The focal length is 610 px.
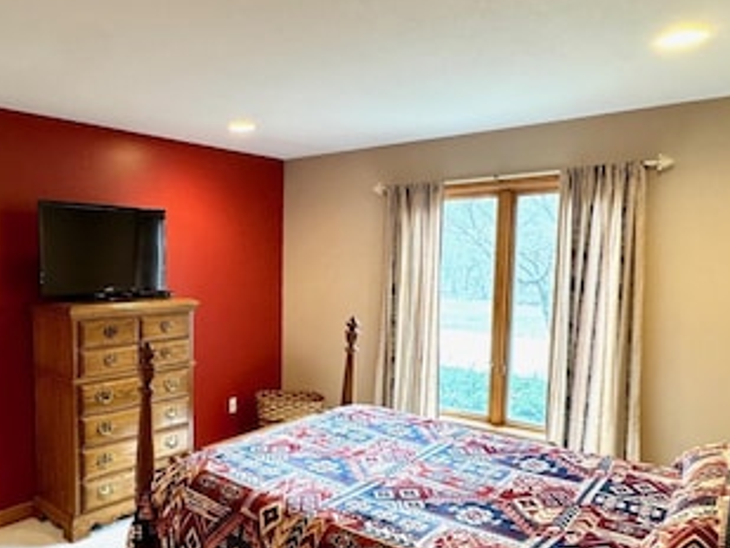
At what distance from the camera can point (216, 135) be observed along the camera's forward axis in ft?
13.5

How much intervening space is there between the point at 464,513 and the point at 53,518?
244cm

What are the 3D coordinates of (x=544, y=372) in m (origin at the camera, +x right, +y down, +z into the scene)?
(1.05, 0.64, 4.18)

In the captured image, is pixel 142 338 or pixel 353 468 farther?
pixel 142 338

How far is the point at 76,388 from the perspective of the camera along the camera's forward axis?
9.78 feet

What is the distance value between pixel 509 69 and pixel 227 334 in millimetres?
2714

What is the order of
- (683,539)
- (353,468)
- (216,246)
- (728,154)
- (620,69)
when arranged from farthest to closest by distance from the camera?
(216,246)
(728,154)
(620,69)
(353,468)
(683,539)

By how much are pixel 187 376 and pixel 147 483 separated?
129cm

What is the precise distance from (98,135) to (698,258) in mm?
3456

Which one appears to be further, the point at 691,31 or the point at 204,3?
the point at 691,31

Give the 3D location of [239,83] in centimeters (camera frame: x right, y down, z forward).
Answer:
(-63, -89, 291)

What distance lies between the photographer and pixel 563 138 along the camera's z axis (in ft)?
13.4

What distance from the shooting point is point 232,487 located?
6.79 feet

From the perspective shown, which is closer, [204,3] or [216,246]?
[204,3]

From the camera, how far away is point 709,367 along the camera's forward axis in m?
3.71

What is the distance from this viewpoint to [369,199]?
476 cm

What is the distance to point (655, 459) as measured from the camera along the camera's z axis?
3808mm

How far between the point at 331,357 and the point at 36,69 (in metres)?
3.11

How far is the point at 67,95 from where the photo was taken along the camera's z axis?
291 cm

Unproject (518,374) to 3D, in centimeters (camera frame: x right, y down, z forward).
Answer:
(92, 68, 427)

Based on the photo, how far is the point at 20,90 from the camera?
9.11 ft

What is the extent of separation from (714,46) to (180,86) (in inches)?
86.2

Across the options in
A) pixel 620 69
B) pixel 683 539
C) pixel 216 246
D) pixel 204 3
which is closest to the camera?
pixel 683 539
